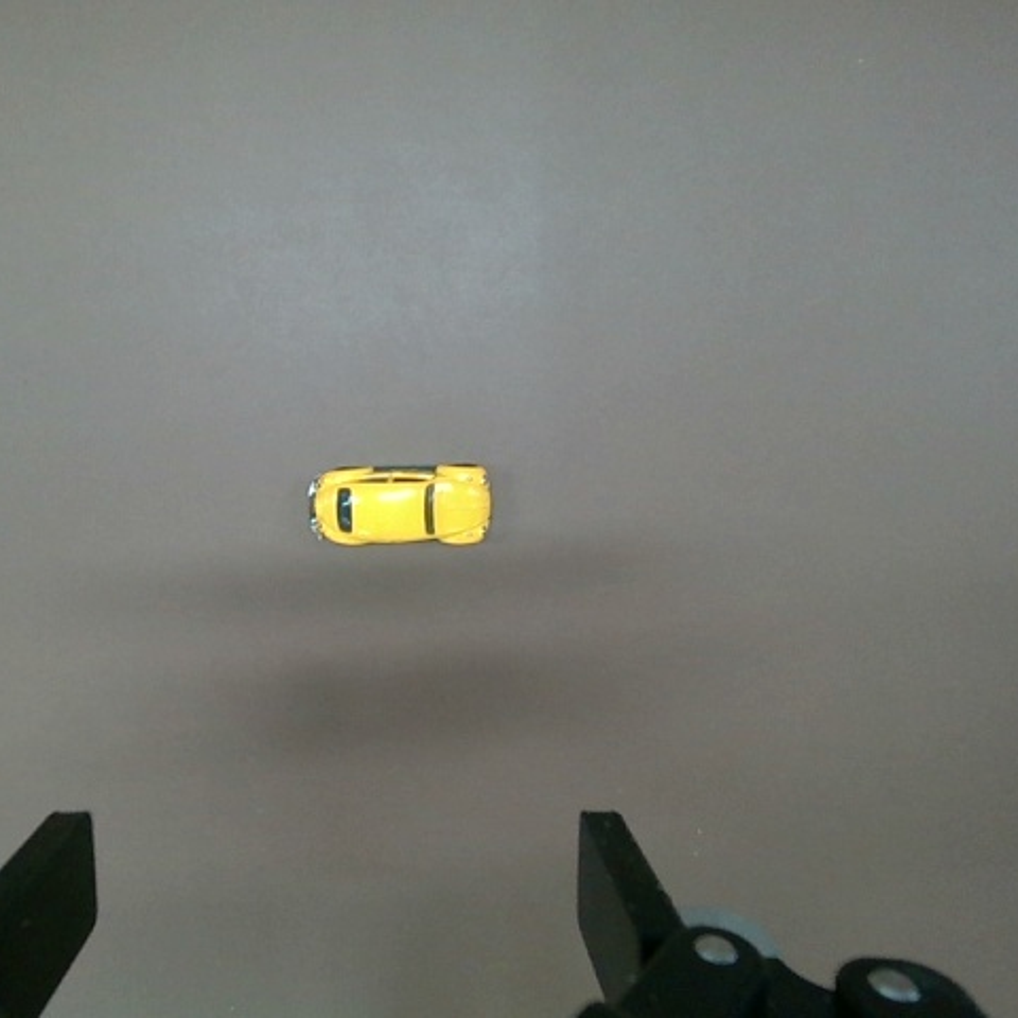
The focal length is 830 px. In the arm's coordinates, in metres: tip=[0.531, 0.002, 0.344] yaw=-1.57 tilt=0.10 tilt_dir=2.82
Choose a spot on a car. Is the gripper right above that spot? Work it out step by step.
Car: pixel (401, 505)
Spot straight below the gripper: (391, 522)
Gap right in the picture ≈ 0.006 m
Gap up in the picture ≈ 0.010 m
Picture right, in the arm's axes = (cos(yaw), sin(yaw)) = (cos(-1.57), sin(-1.57)) = (0.001, -1.000)
Picture up, in the arm's axes = (-sin(yaw), cos(yaw)) = (1.000, 0.001)
Move = gap right × picture right + gap up × picture up = 0.006 × (0.001, -1.000) + 0.010 × (1.000, 0.001) = (0.010, -0.006) m
New position = tip + move = (0.531, 0.002) + (0.010, -0.006) = (0.541, -0.004) m
Distance to move = √(0.010² + (-0.006)²) = 0.012 m
Lined up (within 0.02 m)? 0.012 < 0.02, so yes
